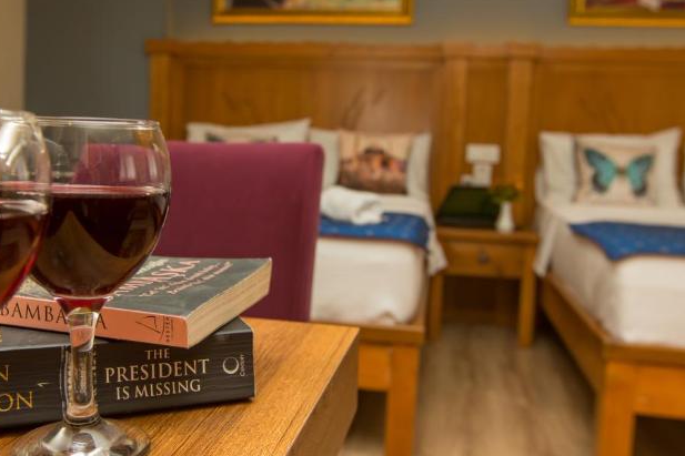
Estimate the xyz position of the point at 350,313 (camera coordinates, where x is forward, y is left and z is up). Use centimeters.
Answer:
(223, -2, -27)

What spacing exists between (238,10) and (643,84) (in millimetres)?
2407

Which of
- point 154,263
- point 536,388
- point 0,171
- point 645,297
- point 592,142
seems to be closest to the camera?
point 0,171

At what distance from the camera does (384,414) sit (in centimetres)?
259

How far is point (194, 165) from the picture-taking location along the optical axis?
1171 millimetres

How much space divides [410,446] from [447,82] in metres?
2.41

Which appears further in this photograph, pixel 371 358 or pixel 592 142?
pixel 592 142

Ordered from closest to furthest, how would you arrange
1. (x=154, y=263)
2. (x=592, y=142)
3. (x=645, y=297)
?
(x=154, y=263) < (x=645, y=297) < (x=592, y=142)

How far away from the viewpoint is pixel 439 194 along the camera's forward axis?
4.10 m

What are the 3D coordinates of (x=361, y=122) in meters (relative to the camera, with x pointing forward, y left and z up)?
(4.21, -0.11, 0.63)

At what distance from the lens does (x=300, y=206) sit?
1.11 metres

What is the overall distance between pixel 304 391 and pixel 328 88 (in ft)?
12.3

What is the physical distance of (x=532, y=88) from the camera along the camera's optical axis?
403 centimetres

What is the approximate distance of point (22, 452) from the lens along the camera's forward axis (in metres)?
0.44

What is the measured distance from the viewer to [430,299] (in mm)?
3591

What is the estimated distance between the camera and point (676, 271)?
2034 millimetres

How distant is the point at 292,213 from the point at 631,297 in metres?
1.32

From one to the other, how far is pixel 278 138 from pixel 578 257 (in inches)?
69.3

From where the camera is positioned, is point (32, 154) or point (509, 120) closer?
point (32, 154)

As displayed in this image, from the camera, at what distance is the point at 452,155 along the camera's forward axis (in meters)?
4.06

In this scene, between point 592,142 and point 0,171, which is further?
point 592,142

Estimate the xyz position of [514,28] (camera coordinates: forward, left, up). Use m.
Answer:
(4.12, -1.00, 1.17)

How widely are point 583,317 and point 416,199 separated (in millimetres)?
1364
